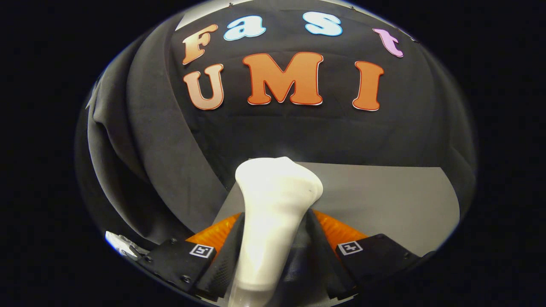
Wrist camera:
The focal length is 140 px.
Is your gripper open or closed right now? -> My gripper is closed around a smooth white object.
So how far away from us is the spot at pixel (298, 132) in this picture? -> roughly 79.0cm
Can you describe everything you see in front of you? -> I see a smooth white object with a wide, rounded top between my black and orange gripper fingers. Behind it is black fabric with colourful letters spelling "Fast UMI". There is also a plain grey surface on the right.
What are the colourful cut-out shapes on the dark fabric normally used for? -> Spelling out words.
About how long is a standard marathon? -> About 42 kilometres.
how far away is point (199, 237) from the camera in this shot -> roughly 8.3cm
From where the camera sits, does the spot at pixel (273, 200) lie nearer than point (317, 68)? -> yes
